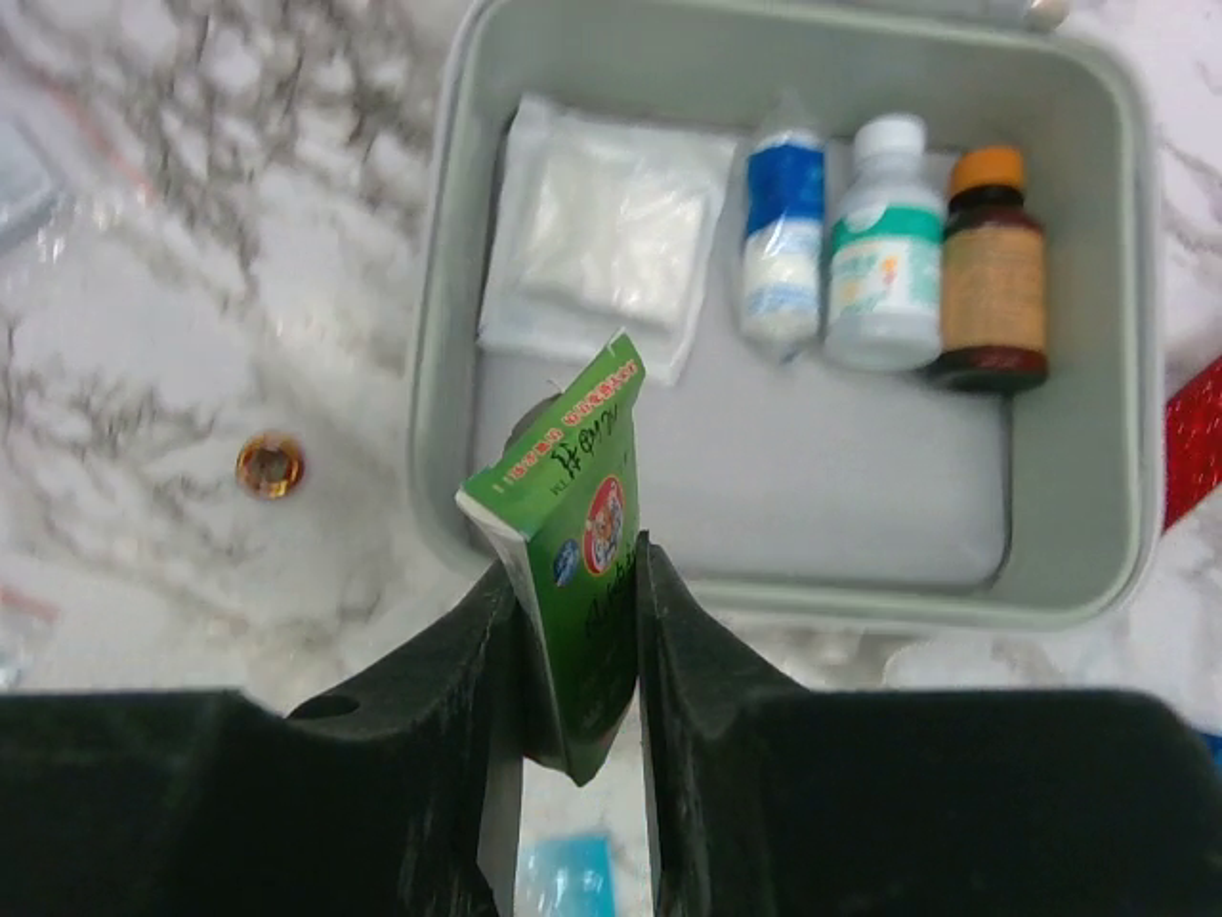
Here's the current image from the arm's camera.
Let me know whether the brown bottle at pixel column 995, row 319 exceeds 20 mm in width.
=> Yes.
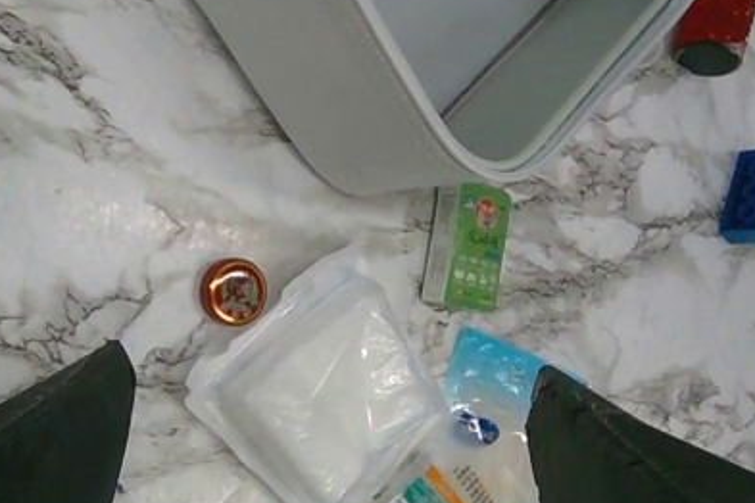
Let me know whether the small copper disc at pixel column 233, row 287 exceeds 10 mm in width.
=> Yes.
